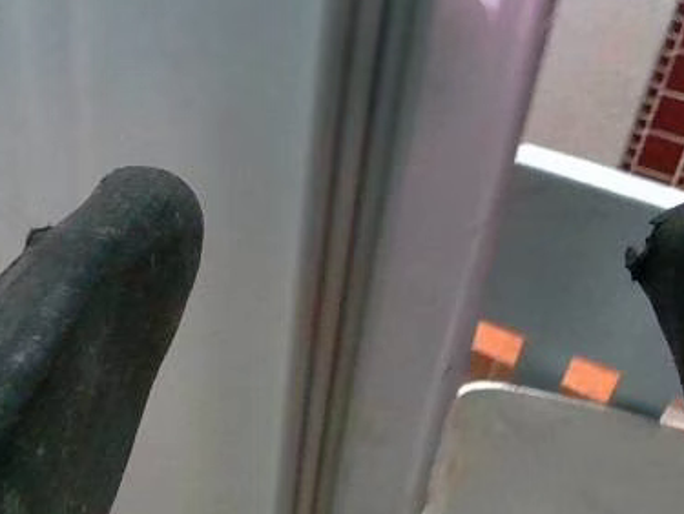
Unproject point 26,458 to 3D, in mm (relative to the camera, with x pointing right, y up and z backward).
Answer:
(-25, -16, -61)

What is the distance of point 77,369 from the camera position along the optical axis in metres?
0.07

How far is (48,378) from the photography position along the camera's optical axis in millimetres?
63

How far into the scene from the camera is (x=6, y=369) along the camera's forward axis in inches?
2.42

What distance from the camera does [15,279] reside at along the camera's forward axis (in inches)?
2.77

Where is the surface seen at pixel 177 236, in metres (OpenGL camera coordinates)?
(-0.021, 0.003, -0.095)

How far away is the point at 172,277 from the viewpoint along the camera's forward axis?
0.09 m

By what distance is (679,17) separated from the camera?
722 mm

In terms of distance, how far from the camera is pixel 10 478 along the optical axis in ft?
0.19

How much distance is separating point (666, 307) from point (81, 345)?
72 millimetres

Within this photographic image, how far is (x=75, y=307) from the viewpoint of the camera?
0.227ft

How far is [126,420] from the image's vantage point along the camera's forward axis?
0.262 feet

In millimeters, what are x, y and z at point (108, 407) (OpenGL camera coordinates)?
(-23, -15, -74)
